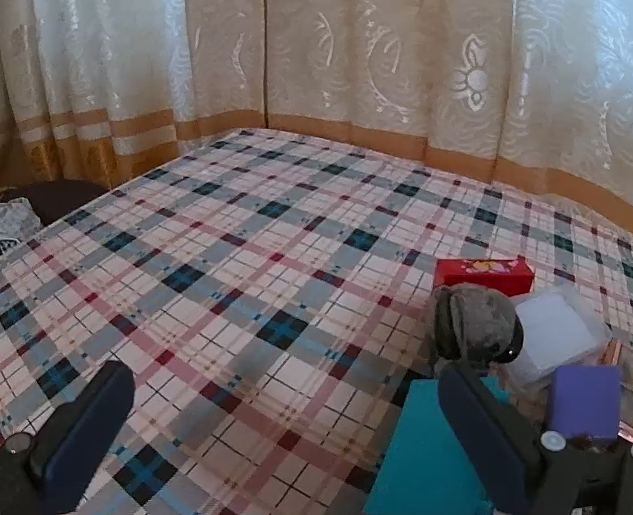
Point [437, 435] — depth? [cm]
About 11.3 centimeters.
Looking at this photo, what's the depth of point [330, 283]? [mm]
About 239 millimeters.
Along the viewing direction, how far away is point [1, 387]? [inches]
About 5.7 inches.
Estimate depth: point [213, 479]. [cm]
About 13.1 centimeters.
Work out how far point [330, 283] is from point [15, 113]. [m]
About 0.996 meters.
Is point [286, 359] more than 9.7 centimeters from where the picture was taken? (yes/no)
Yes.
